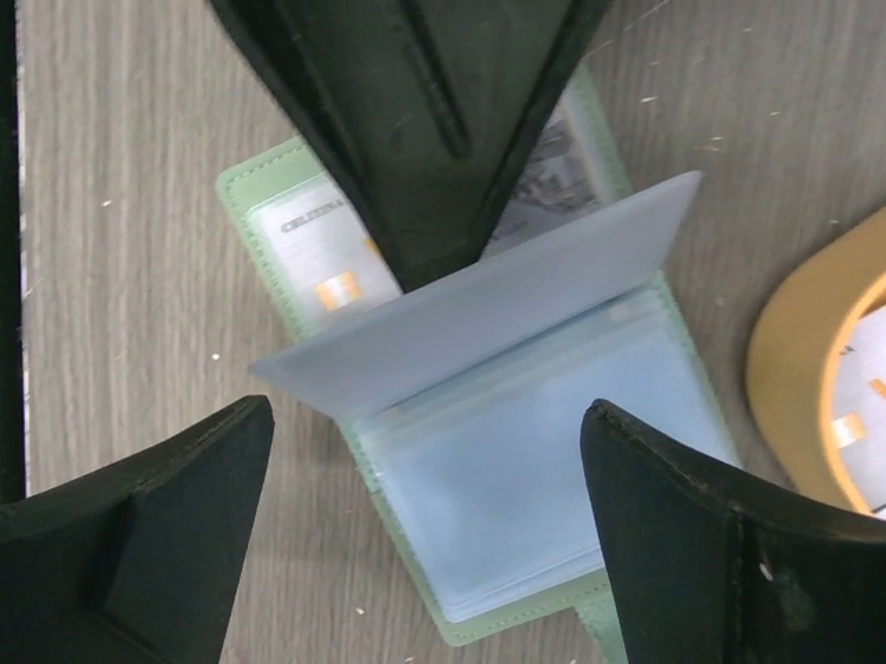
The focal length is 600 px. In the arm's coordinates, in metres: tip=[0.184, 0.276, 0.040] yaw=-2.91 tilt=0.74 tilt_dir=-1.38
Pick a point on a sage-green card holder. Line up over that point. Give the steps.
Sage-green card holder: at (458, 370)
Where the gripper would land: (419, 395)
Gap right in the image ≈ 0.011 m
Gap up in the image ≈ 0.007 m
Image right, in the arm's axes = (cos(yaw), sin(yaw)) = (cos(-2.91), sin(-2.91)) = (-0.973, -0.230)
Image up, in the arm's axes = (-sin(yaw), cos(yaw)) = (0.230, -0.973)
Move = gap right * image right + gap up * image up = 0.011 * (-0.973, -0.230) + 0.007 * (0.230, -0.973) = (-0.009, -0.009) m
New position = tip + move = (0.184, 0.276) + (-0.009, -0.009) = (0.175, 0.267) m
Length of the move = sqrt((-0.009)^2 + (-0.009)^2) = 0.013 m
Lined up to begin with (within 0.02 m)? 0.013 < 0.02, so yes
